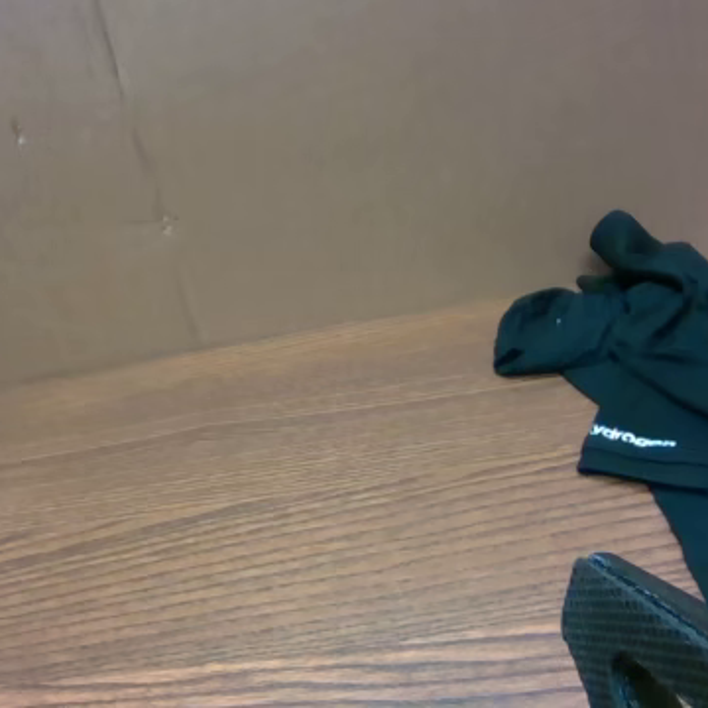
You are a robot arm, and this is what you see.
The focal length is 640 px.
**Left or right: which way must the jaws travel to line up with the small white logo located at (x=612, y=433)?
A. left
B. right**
B

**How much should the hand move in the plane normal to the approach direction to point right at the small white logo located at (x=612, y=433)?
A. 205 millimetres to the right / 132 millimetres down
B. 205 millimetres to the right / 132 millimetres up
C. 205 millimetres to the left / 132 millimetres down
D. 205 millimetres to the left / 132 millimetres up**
A

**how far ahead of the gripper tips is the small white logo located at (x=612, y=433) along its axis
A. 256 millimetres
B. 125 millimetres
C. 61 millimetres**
A

